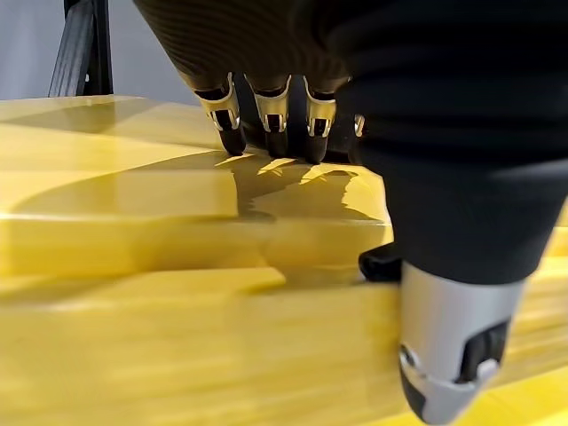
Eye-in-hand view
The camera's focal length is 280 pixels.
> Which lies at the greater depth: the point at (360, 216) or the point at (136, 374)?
The point at (360, 216).
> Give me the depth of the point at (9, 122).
Around 16.6 cm.
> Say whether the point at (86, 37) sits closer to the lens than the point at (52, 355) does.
Nope.
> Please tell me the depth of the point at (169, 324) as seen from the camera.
Around 7.0 cm.
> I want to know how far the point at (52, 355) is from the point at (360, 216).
Around 9.8 cm.
